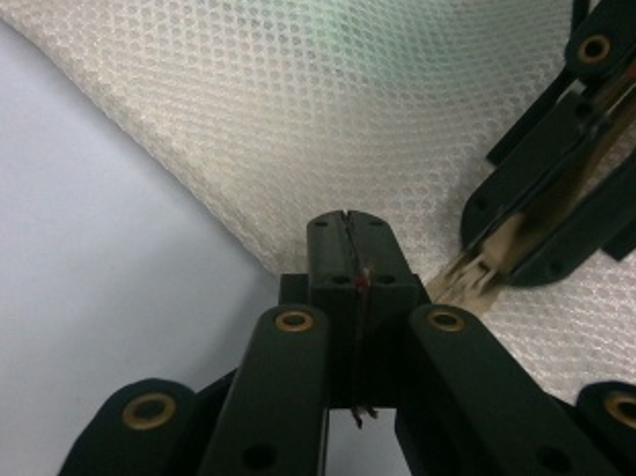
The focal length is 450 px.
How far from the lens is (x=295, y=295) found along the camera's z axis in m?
0.084

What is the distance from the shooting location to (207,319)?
0.108m

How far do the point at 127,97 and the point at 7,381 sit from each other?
8.2 centimetres

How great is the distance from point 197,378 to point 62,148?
0.261 feet

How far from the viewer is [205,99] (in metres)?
0.135

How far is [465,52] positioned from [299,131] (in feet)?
0.228

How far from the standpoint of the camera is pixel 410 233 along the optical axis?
0.121 metres

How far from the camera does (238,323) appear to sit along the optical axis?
0.356 ft

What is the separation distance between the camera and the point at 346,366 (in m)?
0.075

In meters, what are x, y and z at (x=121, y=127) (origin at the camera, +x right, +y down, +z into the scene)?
(-0.058, -0.033, 0.129)

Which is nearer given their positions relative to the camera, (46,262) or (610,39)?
(610,39)

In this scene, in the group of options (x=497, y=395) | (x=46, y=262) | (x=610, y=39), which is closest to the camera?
(x=497, y=395)

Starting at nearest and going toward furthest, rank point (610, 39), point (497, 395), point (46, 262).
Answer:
point (497, 395) < point (610, 39) < point (46, 262)

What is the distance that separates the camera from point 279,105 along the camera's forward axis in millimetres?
138

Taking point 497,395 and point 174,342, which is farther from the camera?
point 174,342

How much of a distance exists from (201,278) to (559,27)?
15.0 centimetres

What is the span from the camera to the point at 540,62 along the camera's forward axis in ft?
0.492

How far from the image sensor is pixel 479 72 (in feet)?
0.497

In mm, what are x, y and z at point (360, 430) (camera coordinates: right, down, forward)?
(9, 43, 99)

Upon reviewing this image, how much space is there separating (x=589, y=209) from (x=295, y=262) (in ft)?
0.214

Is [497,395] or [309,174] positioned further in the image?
[309,174]

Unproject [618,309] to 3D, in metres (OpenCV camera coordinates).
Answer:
(0.078, 0.019, 0.118)

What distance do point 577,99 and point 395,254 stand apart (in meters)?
0.050
